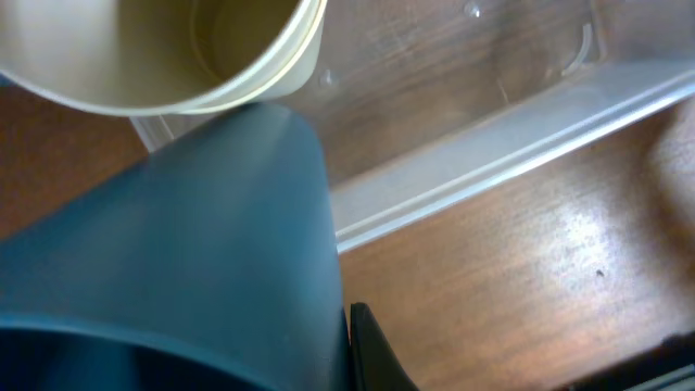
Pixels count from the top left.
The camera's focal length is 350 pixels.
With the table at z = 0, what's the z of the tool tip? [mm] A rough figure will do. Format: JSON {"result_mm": 199}
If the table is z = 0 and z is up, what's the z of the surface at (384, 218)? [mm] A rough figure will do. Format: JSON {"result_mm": 94}
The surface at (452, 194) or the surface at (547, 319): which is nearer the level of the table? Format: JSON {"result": "surface at (547, 319)"}
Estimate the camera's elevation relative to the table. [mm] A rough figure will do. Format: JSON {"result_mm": 284}
